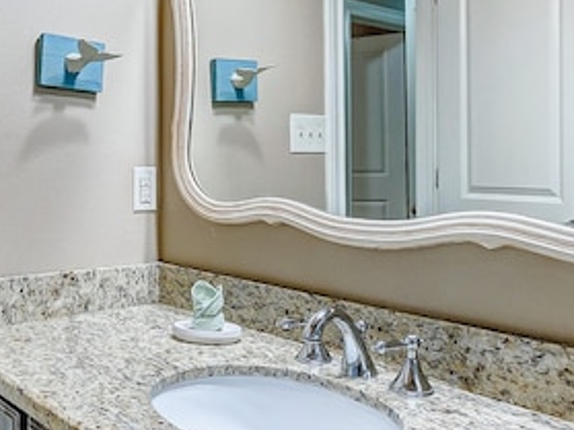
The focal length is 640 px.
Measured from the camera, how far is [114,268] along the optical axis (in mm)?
1498

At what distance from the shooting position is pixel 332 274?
1.23m

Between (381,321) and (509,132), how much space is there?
377mm

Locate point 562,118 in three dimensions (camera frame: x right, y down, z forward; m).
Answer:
(0.39, -0.14, 0.95)

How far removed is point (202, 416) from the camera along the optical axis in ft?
3.50

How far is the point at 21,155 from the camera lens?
132 centimetres

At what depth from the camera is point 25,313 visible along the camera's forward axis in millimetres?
1325

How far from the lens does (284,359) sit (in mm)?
1157

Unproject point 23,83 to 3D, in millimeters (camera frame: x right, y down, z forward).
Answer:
(-577, -288, 1318)

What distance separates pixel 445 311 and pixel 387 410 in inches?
8.2

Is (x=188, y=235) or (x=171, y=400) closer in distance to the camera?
(x=171, y=400)

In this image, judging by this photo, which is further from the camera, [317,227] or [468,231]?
[317,227]

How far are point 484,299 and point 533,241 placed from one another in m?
0.13

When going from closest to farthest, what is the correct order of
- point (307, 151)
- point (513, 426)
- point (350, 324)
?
point (513, 426), point (350, 324), point (307, 151)

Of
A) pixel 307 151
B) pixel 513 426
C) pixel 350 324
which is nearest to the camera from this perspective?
pixel 513 426

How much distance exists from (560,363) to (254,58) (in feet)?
2.78

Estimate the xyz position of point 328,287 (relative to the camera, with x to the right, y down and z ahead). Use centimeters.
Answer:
(7, 13, 124)

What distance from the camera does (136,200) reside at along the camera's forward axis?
1.55 meters

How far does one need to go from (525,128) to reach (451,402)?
1.37ft

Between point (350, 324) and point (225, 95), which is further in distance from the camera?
point (225, 95)

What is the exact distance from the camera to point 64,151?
1399 mm

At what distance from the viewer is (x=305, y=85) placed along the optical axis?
1.30 metres

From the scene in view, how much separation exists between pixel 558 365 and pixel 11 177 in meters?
1.07
